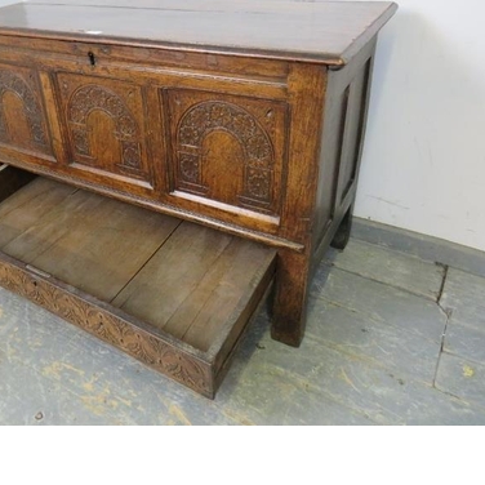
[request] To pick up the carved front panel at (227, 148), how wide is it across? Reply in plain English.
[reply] Maybe 0.9 feet.
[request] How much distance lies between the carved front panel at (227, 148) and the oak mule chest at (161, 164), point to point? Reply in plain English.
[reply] Somewhere around 0.6 feet.
